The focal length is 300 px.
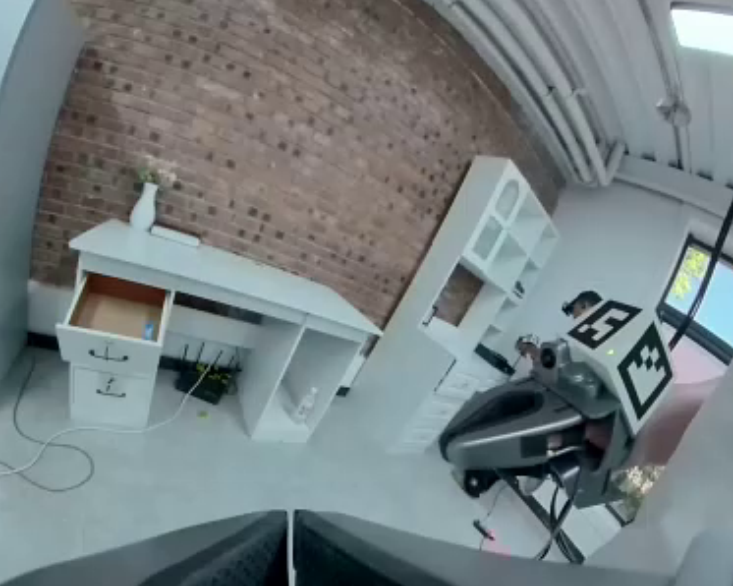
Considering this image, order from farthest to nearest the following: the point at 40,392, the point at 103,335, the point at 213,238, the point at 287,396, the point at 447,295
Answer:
the point at 447,295 > the point at 287,396 > the point at 213,238 > the point at 40,392 > the point at 103,335

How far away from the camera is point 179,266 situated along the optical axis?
2.927 feet

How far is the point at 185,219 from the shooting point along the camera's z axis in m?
1.287

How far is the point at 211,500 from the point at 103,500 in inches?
16.00

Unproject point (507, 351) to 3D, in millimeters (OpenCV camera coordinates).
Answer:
(1226, 447, 2520)

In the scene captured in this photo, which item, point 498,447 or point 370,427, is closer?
point 498,447

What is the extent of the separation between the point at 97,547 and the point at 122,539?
87 mm

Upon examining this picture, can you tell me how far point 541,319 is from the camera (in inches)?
95.61

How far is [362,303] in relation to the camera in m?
2.067

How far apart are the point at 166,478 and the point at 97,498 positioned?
0.898 ft

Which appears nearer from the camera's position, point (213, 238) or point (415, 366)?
point (213, 238)

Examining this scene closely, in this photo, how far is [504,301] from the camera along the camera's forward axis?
95.07 inches

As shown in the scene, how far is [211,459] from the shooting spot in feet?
3.302

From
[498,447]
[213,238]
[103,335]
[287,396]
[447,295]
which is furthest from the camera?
[447,295]

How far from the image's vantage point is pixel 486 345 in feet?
8.457

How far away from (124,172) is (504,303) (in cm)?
269.6

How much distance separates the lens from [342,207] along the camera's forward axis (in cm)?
173.7

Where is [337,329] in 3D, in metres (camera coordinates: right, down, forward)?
(-0.121, 0.151, 1.253)

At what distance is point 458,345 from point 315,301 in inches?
54.41

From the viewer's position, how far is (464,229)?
1959 millimetres

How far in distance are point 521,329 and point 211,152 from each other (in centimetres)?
255.1

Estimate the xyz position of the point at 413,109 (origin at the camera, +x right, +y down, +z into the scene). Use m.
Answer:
(0.311, -1.093, 1.762)
